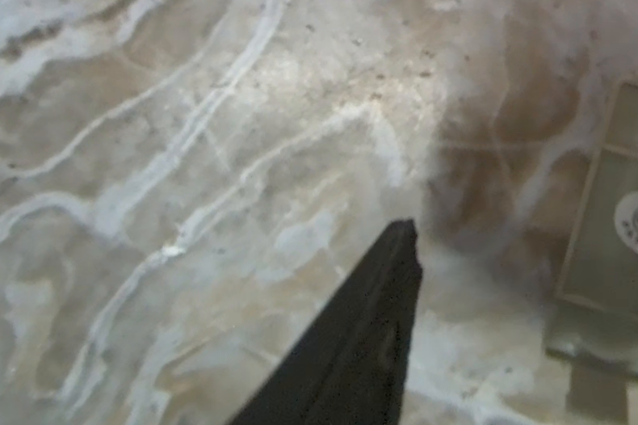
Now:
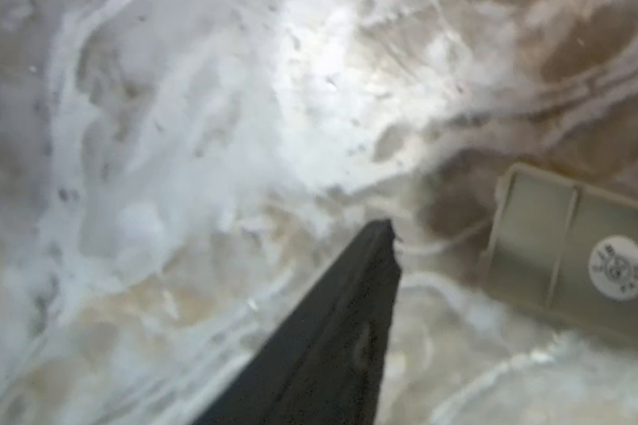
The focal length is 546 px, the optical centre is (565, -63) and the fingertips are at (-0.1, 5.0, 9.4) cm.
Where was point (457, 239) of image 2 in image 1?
[65, 152]
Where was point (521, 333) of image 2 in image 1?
[148, 231]
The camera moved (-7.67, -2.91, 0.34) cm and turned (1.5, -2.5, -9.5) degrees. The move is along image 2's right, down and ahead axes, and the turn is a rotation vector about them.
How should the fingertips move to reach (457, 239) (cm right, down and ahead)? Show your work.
Match in image 1: (65, 152)
Lens distortion: small
Corrected for the turn = (65, 152) rotated by (-1.5, 2.5, 9.5) degrees = (75, 78)
Parallax in x = 75 − 457 = -382 px
Pixels from centre = 75 − 565 = -490 px
Depth = (focal length × move right − pixels from centre × move ahead) ÷ parallax = (546 × (-7.67) − (-490) × 0.34) ÷ (-382) = (-4187.82 − (-166.6)) ÷ (-382) = -4021.22 ÷ (-382) = 10.5 cm
Right of the camera ≈ -2.1 cm
Down from the camera ≈ 5.4 cm
From the fingertips = (right, down, depth) − fingertips = (-2.1, 5.4, 10.5) − (-0.1, 5.0, 9.4) = (-2.0, 0.4, 1.1) cm
Would the fingertips close on that exact spot? maybe
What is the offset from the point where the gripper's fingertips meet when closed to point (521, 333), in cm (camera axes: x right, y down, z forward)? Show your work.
Match in image 1: (148, 231)
Lens distortion: small
Corrected for the turn = (148, 231) rotated by (-1.5, 2.5, 9.5) degrees = (137, 170)
Parallax in x = 137 − 521 = -384 px
Pixels from centre = 137 − 565 = -428 px
Depth = (focal length × move right − pixels from centre × move ahead) ÷ parallax = (546 × (-7.67) − (-428) × 0.34) ÷ (-384) = (-4187.82 − (-145.52)) ÷ (-384) = -4042.3 ÷ (-384) = 10.5 cm
Right of the camera ≈ -0.8 cm
Down from the camera ≈ 7.1 cm
From the fingertips = (right, down, depth) − fingertips = (-0.8, 7.1, 10.5) − (-0.1, 5.0, 9.4) = (-0.7, 2.1, 1.1) cm
Would the fingertips close on that exact spot? no
